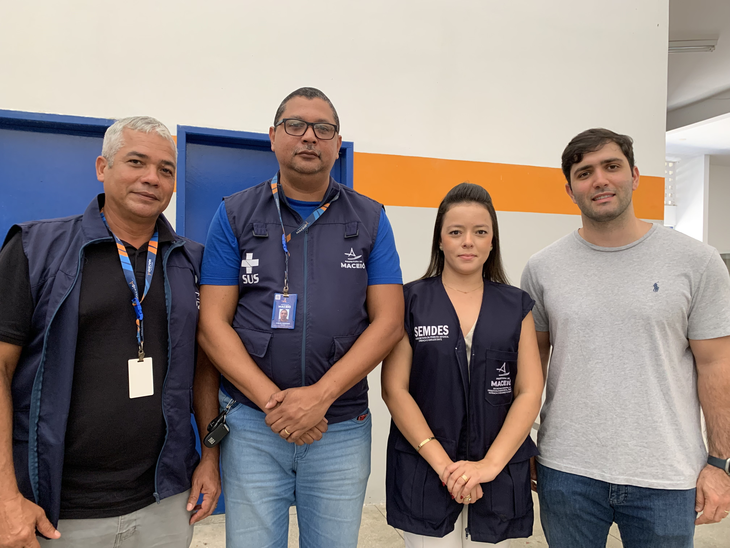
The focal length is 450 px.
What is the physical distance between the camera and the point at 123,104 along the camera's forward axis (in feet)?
8.65

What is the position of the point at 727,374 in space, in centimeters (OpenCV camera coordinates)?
(118, 33, 147)

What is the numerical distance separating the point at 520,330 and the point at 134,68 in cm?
258

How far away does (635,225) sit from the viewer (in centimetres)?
163

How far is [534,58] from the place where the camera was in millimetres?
3365

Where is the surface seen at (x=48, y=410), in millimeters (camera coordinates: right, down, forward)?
(-872, 375, 1240)

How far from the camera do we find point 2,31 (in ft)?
8.04

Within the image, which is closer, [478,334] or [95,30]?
[478,334]

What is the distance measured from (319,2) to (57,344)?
2628 mm

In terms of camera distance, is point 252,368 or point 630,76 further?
point 630,76

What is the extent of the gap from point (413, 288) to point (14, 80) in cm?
251

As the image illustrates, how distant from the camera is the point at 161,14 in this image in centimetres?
266

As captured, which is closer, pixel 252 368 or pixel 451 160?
pixel 252 368

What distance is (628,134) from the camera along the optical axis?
359 cm

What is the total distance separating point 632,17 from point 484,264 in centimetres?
312

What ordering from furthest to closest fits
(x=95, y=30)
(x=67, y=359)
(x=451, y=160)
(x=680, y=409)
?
(x=451, y=160) → (x=95, y=30) → (x=680, y=409) → (x=67, y=359)

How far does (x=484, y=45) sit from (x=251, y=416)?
303 centimetres

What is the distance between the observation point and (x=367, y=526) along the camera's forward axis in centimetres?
286

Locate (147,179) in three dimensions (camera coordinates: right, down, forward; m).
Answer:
(-0.68, -0.30, 1.41)

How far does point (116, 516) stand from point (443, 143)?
280 cm

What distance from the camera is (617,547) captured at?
108 inches

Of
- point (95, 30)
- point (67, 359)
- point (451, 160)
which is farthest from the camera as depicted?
point (451, 160)

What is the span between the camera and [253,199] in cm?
161
